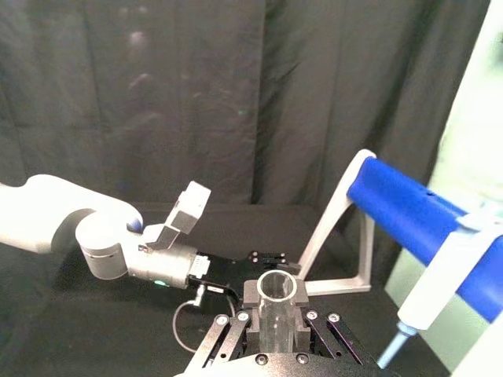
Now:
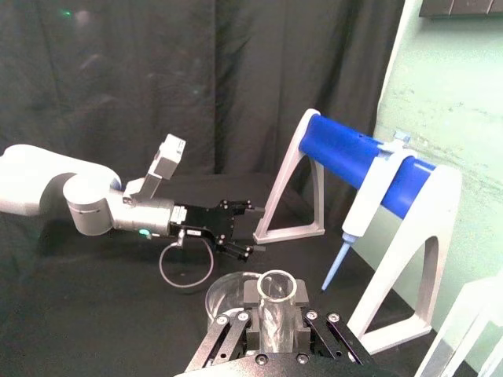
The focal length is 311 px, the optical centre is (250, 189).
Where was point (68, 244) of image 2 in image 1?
[87, 278]
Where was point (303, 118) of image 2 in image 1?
[355, 159]
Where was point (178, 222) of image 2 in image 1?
[198, 276]
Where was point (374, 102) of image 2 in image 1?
[437, 137]
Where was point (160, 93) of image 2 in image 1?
[200, 117]
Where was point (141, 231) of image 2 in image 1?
[156, 281]
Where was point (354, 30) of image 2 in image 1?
[419, 55]
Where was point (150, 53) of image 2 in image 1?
[192, 76]
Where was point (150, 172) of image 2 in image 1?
[167, 224]
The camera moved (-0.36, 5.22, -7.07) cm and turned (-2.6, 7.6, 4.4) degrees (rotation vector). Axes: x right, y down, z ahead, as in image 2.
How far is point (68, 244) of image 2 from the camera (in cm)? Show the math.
In image 1: (87, 278)
Lens distortion: small
Corrected for the turn = (87, 278) rotated by (2.6, -7.6, -4.4) degrees = (40, 284)
Parallax in y = 284 − 244 = 40 px
Pixels from centre = 284 − 189 = 95 px
Depth = (focal length × move down − pixels from centre × move ahead) / parallax = (311 × 5.22 − 95 × (-7.07)) / 40 = (1623.42 − (-671.65)) / 40 = 2295.07 / 40 = 57.4 cm
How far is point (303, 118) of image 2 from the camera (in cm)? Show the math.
In image 1: (355, 159)
Lens distortion: small
Corrected for the turn = (355, 159) rotated by (2.6, -7.6, -4.4) degrees = (308, 140)
Parallax in y = 140 − 118 = 22 px
Pixels from centre = 140 − 189 = -49 px
Depth = (focal length × move down − pixels from centre × move ahead) / parallax = (311 × 5.22 − (-49) × (-7.07)) / 22 = (1623.42 − 346.43) / 22 = 1276.99 / 22 = 58.0 cm
